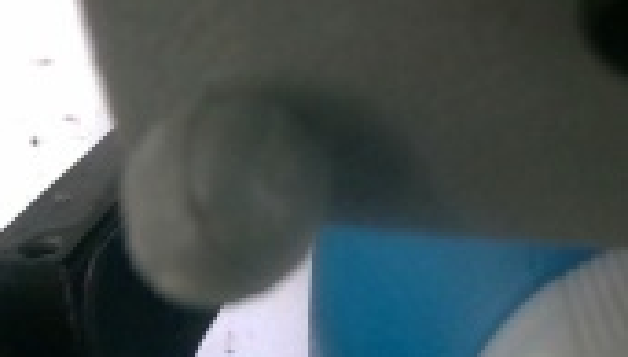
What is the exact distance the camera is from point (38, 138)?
0.335 metres

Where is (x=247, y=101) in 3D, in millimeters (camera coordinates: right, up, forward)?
(-4, 5, 57)

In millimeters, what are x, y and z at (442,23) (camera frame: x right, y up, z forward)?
(8, 10, 51)

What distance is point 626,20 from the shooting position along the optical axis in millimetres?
47

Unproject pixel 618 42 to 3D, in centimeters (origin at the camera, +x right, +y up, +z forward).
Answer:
(2.0, 0.9, 4.9)

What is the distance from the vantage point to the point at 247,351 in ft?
1.163

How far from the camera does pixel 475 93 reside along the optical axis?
54mm

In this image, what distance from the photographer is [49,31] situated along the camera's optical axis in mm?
321

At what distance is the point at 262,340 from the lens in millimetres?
352

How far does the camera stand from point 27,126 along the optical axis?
1.096 feet

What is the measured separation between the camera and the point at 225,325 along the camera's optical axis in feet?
1.154

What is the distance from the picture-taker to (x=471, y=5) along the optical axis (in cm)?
5.0
